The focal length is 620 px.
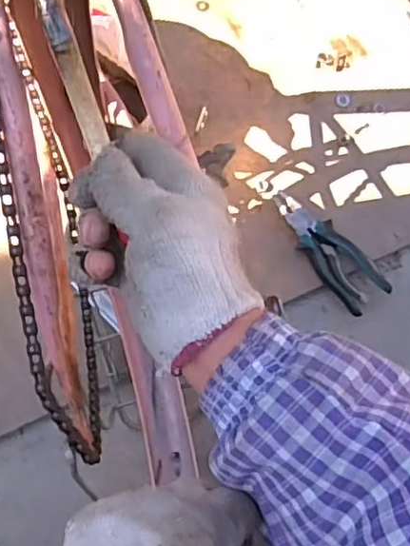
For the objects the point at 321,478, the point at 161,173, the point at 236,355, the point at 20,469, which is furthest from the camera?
the point at 20,469

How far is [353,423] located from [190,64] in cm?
72.9

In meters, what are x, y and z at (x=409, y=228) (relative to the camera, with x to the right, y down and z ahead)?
(0.279, -0.059, 0.866)

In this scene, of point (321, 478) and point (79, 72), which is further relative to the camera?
point (79, 72)

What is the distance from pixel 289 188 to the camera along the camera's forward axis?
33.58 inches

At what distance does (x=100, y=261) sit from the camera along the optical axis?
0.373 m

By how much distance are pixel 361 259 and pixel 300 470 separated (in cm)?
56.3

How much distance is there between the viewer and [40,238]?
391mm

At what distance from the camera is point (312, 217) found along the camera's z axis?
82.2 centimetres

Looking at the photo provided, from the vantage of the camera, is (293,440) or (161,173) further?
(161,173)

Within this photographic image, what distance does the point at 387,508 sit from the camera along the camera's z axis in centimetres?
27.6

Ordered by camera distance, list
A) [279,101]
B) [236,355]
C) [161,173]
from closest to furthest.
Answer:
[236,355] < [161,173] < [279,101]

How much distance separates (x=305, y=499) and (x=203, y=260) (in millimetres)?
129

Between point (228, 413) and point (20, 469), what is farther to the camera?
point (20, 469)

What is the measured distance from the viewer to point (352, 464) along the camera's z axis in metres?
0.284

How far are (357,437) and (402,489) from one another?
2.9 centimetres

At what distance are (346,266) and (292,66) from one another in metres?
0.295

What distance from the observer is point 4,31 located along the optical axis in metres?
0.353

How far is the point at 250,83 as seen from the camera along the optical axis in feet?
2.902

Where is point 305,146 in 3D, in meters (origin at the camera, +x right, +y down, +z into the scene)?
(0.139, -0.173, 0.873)

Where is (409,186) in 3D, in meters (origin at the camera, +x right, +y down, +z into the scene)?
(0.281, -0.117, 0.874)

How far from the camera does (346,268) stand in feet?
2.755

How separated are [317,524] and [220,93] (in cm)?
69.9
